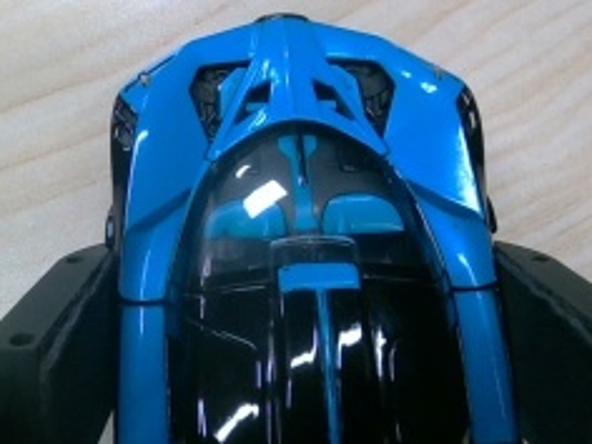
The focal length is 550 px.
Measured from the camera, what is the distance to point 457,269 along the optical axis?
0.262 ft

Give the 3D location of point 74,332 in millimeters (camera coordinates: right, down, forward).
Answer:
(-28, 14, 65)

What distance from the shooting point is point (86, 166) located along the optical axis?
117 millimetres

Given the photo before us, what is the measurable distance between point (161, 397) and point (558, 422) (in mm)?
52

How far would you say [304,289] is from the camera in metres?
0.071

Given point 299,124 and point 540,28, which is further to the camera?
point 540,28

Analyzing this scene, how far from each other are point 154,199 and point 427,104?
4.6cm

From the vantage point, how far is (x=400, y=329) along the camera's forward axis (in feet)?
0.241

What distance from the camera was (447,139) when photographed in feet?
0.287

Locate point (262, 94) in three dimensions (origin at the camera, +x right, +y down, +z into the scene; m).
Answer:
(-0.006, -0.020, 0.087)

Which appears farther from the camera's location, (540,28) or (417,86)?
(540,28)

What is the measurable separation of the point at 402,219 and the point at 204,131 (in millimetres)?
33

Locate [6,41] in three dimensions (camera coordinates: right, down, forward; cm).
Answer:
(-6.9, -4.3, 12.5)

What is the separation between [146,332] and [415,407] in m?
0.037

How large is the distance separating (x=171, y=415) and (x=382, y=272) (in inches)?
1.36

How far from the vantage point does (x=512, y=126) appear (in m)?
0.133

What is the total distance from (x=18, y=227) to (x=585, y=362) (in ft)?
0.340

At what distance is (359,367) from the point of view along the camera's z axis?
69 mm

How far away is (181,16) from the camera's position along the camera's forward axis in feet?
0.437

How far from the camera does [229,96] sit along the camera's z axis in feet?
0.286

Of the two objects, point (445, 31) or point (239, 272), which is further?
point (445, 31)
